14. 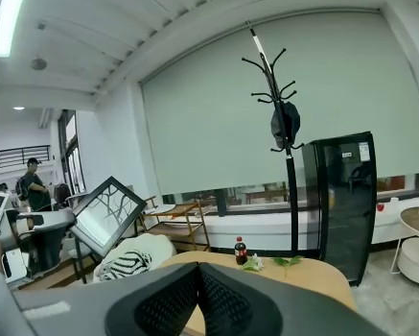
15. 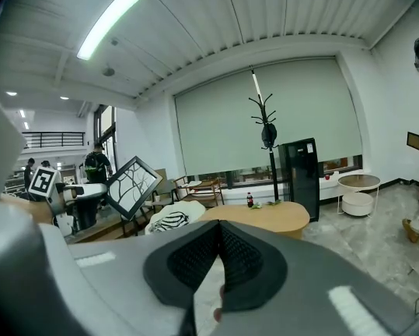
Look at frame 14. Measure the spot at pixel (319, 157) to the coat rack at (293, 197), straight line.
It's about 30.1 cm.
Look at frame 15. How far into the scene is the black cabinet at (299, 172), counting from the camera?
Looks like 115.5 cm.
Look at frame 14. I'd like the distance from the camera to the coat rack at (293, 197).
The coat rack at (293, 197) sits about 88.9 cm away.
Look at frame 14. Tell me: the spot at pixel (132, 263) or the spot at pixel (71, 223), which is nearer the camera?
I'd say the spot at pixel (71, 223).
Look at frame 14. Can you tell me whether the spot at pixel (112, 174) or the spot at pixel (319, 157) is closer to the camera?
The spot at pixel (319, 157), I think.
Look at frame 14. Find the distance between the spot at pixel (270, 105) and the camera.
137.3 cm, roughly.
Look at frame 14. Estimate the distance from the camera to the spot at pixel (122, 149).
Close to 204.6 cm.
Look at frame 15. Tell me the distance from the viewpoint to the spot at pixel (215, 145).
214.4 cm.
